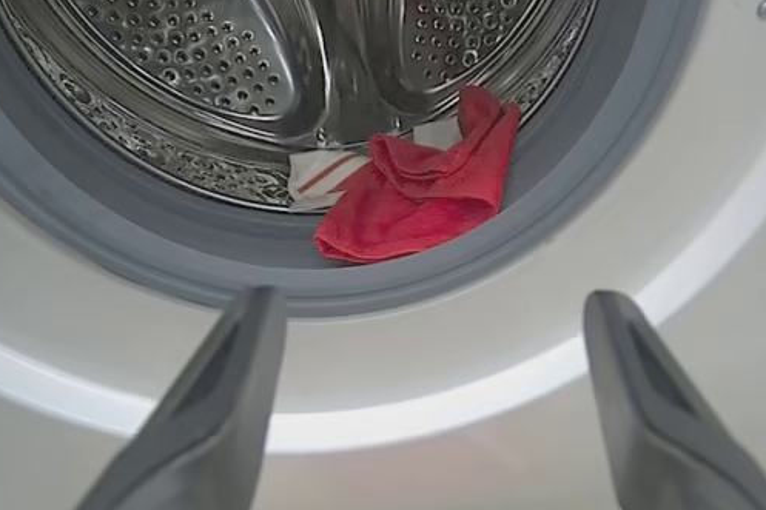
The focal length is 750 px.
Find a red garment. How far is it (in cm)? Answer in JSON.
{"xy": [423, 191], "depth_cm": 34.8}
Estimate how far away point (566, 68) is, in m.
0.330
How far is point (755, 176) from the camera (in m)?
0.323
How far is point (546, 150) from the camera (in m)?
0.322
